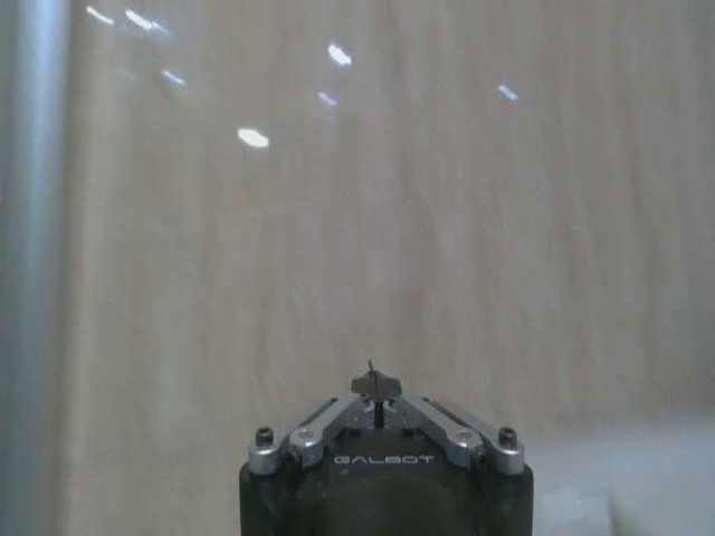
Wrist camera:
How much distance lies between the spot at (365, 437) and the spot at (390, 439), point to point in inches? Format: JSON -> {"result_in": 0.4}
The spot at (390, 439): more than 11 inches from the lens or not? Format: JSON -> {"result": false}
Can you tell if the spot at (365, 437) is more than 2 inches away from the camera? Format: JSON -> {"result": true}
